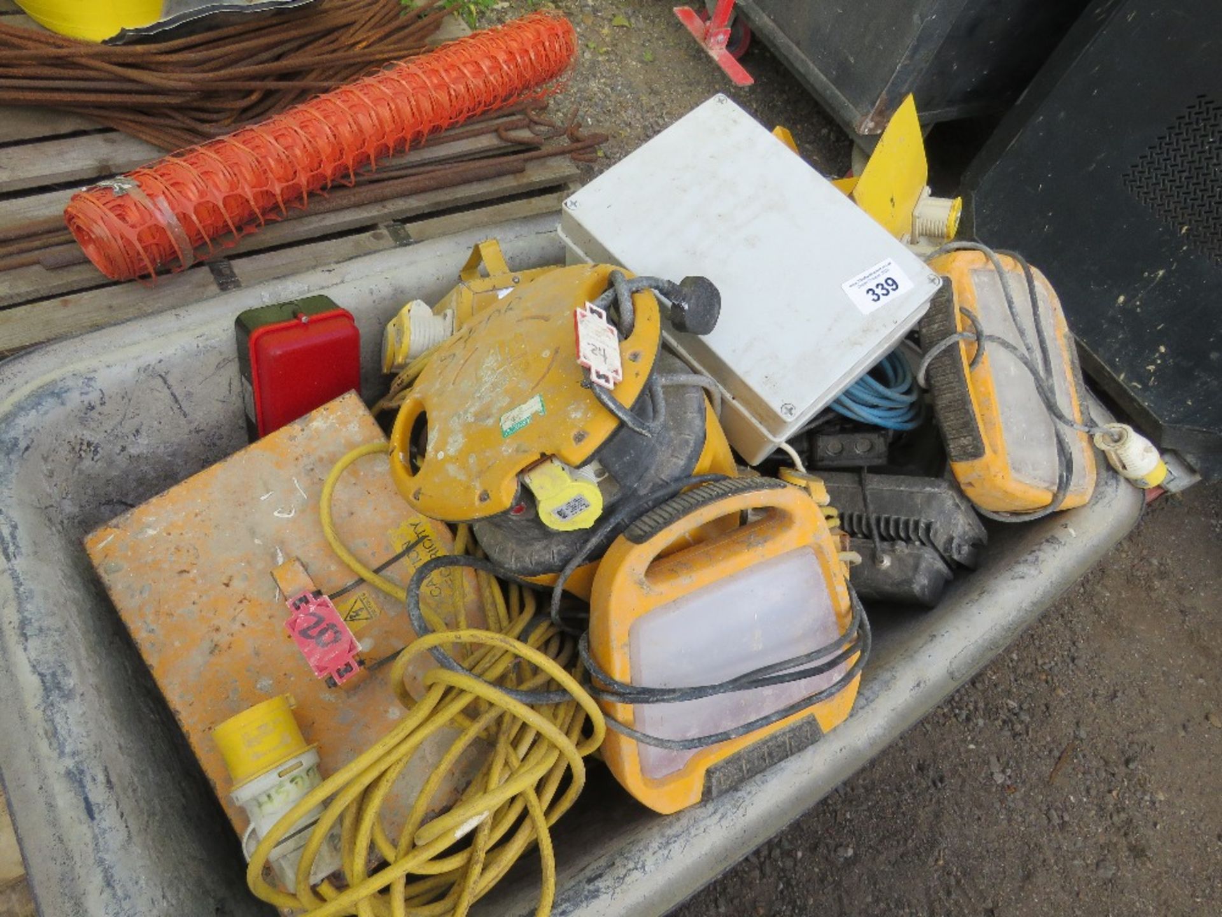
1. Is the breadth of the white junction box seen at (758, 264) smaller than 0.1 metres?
no
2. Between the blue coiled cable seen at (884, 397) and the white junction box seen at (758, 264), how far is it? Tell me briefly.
0.23 metres
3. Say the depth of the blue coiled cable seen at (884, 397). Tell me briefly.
1.31 metres.
